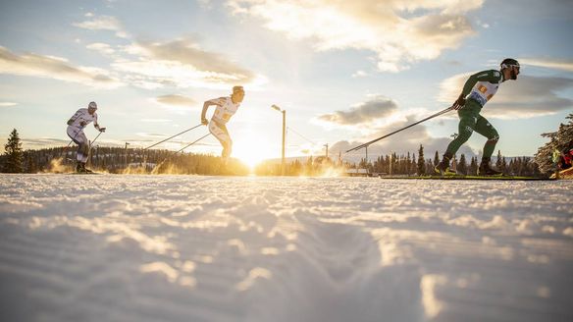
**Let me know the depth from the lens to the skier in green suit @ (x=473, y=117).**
4.48 meters

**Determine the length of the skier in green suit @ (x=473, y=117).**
1.54 meters

